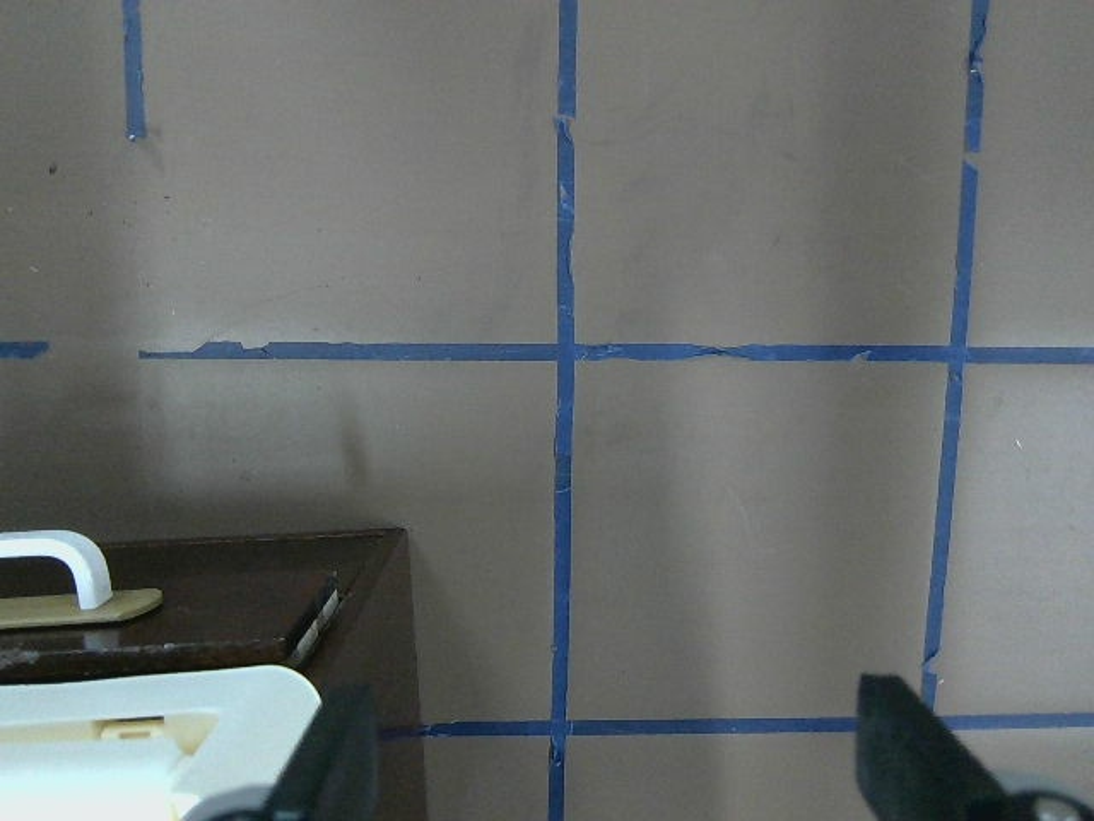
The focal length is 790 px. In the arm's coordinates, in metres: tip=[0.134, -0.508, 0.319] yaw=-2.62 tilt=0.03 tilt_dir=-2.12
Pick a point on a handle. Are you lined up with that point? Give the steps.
Handle: pixel (65, 546)
Spot straight below the gripper: (559, 464)
Error right in the image ~ -0.228 m
Error up in the image ~ -0.015 m
Image right, in the arm's axes = (cos(yaw), sin(yaw)) = (cos(-2.62), sin(-2.62)) = (-0.867, -0.498)
Image up, in the arm's axes = (-sin(yaw), cos(yaw)) = (0.498, -0.867)
Move = error right * image right + error up * image up = -0.228 * (-0.867, -0.498) + (-0.015) * (0.498, -0.867) = (0.190, 0.127) m
New position = tip + move = (0.134, -0.508) + (0.190, 0.127) = (0.324, -0.381) m
Length of the move = sqrt(0.190**2 + 0.127**2) = 0.229 m
Lined up (within 0.02 m)? 0.229 >= 0.02, so no
